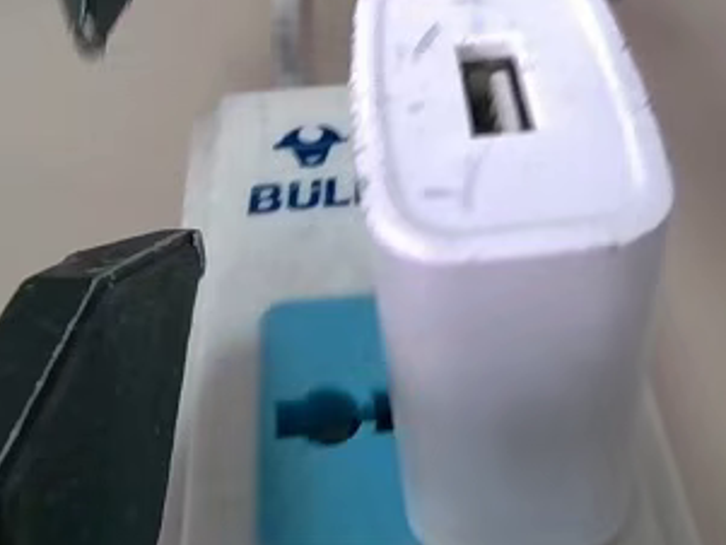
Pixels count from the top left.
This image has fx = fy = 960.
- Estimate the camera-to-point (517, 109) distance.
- 87 millimeters
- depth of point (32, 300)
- 76 millimeters
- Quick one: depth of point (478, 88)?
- 90 millimeters
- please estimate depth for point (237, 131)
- 152 millimeters
